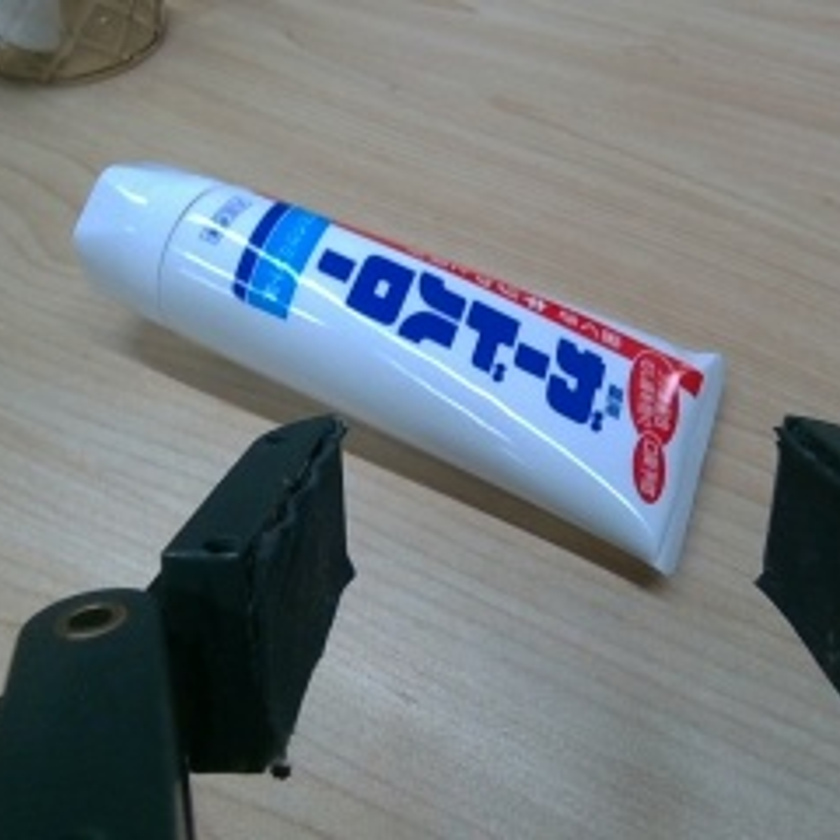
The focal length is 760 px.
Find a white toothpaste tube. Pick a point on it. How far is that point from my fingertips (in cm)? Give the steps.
Where the fingertips would meet: pixel (552, 464), depth ≈ 11.2 cm
White toothpaste tube: pixel (526, 390), depth ≈ 16.3 cm
Forward = object depth − fingertip depth = 16.3 − 11.2 = 5.1 cm
Right of the fingertips ≈ -0.1 cm
Down from the fingertips ≈ -1.3 cm
Total distance = √(forward² + right² + down²) = √(5.1² + (-0.1)² + (-1.3)²) = 5.3 cm
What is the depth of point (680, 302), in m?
0.211
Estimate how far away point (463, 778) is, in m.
0.140
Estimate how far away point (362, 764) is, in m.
0.141
